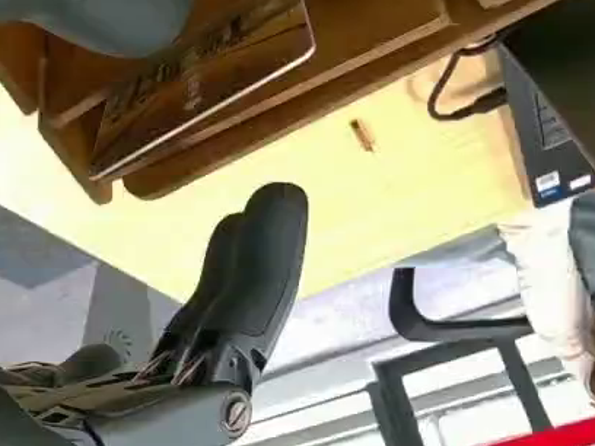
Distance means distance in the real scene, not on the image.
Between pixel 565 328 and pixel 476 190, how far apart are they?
0.43 meters

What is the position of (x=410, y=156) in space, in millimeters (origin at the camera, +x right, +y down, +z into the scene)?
(76, -47, 465)

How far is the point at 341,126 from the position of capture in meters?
0.41

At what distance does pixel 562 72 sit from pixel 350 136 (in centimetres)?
14.2

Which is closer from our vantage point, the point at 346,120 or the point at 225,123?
the point at 225,123

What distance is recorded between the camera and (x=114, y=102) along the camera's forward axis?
6.13 inches

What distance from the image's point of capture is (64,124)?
0.17 metres

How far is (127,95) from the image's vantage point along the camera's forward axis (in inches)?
6.05

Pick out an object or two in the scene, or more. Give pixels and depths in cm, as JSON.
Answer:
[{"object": "printed card", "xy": [207, 76], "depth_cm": 13.7}]

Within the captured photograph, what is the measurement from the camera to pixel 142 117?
0.14m

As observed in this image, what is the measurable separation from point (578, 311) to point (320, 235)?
1.576 ft

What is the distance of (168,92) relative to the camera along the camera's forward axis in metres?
0.14

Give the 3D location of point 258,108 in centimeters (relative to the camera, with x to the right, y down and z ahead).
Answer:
(-1.1, -3.0, 16.5)

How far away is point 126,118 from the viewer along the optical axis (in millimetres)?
145

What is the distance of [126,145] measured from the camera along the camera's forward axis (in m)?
0.14

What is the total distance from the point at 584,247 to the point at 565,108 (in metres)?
0.61
